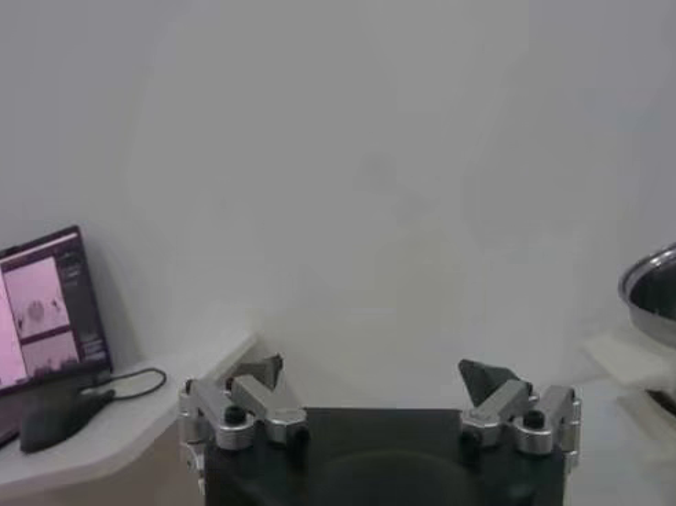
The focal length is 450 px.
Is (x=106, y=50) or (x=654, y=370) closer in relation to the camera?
(x=654, y=370)

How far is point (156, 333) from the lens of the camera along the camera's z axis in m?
0.78

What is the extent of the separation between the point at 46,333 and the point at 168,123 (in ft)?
1.34

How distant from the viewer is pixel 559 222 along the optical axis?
618 millimetres

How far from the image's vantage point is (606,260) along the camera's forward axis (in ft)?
2.01

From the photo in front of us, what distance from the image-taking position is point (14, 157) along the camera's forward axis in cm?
78.4

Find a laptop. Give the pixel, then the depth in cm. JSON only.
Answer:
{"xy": [15, 319], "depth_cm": 78.6}

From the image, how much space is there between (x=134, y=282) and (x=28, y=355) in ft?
0.72

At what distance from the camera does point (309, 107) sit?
66.7 cm

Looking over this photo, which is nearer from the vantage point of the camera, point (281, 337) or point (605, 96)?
point (605, 96)

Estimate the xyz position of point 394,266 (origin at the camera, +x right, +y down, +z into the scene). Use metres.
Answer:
(0.085, 0.020, 0.678)

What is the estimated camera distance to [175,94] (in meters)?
0.71

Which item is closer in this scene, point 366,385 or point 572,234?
point 572,234

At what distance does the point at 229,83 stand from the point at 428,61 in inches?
11.68

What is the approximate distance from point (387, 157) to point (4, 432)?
0.61 metres

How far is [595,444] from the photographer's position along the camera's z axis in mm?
507

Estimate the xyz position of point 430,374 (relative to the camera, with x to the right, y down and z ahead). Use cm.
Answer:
(14.3, 18.8, 69.3)

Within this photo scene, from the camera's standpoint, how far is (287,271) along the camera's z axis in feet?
2.35
